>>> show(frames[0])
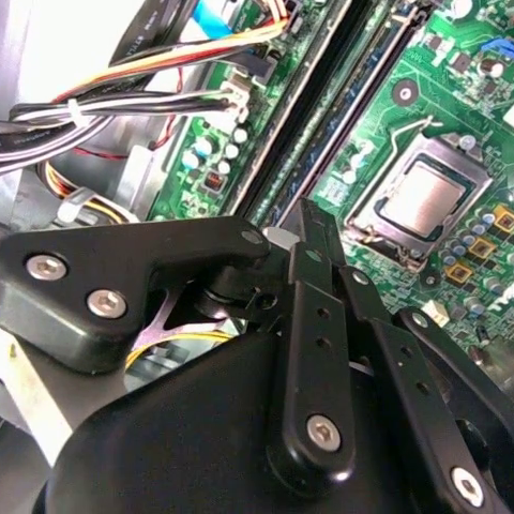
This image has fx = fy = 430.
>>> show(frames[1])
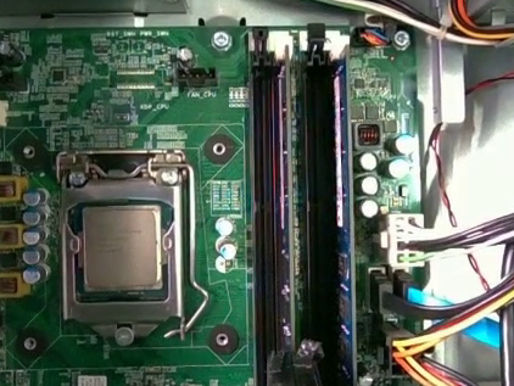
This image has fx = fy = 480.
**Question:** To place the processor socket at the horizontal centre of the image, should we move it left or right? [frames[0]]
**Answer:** left

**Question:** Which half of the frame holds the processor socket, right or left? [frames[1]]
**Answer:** left

